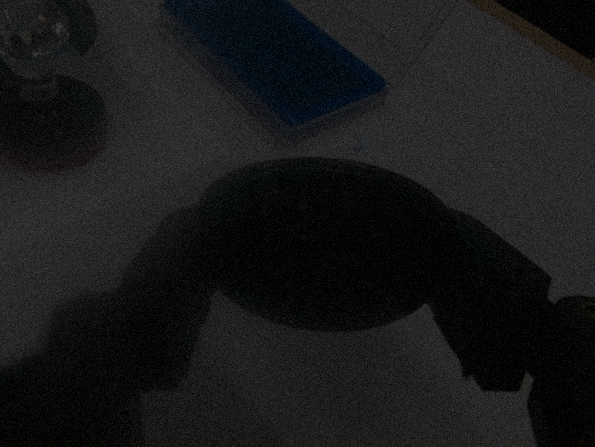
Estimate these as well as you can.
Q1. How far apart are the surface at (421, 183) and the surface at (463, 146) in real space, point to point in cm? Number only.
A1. 5.6

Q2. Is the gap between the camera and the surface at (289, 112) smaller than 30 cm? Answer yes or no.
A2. Yes.

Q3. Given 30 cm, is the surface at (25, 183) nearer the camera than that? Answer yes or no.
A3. Yes.

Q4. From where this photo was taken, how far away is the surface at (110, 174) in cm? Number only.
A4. 19.0

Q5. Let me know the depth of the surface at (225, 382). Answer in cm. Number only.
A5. 14.8

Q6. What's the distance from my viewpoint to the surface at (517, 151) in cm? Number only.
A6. 27.8

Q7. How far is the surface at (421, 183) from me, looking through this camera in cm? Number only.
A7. 23.7

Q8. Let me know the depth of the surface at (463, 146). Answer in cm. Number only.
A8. 26.8

